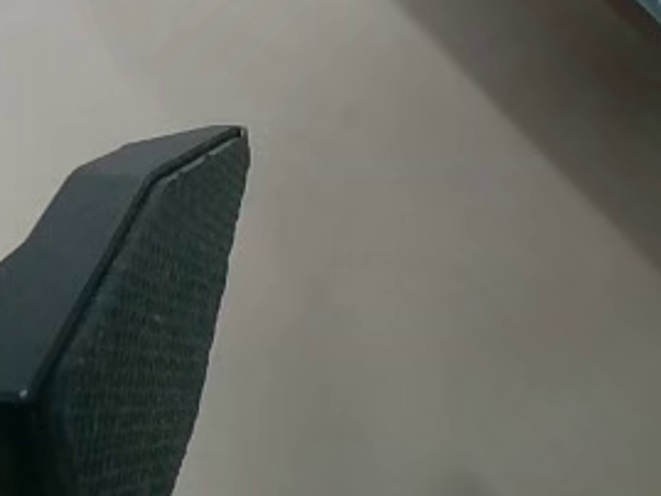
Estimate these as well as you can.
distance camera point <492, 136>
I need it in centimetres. Its depth is about 18.7 centimetres.
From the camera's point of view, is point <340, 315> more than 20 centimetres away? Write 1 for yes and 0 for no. 0
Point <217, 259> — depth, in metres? Around 0.094 metres.
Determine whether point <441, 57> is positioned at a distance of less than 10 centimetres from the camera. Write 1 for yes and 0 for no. 0
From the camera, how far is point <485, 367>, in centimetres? Somewhere near 15.9 centimetres.
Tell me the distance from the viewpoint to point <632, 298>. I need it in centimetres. It's 16.8 centimetres away.
